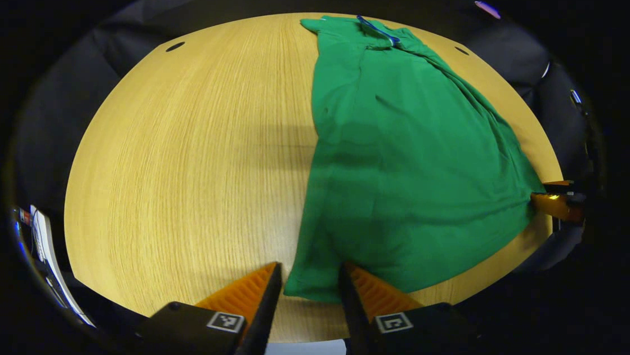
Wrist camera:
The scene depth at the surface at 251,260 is 12 cm.
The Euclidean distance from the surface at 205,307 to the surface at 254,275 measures 5 cm.
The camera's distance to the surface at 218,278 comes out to 11 cm.
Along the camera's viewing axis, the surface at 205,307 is 6 cm out.
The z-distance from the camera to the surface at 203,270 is 11 cm.
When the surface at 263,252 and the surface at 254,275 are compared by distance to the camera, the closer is the surface at 254,275.
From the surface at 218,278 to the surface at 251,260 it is 4 cm.
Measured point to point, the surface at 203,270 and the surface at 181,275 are 3 cm apart.
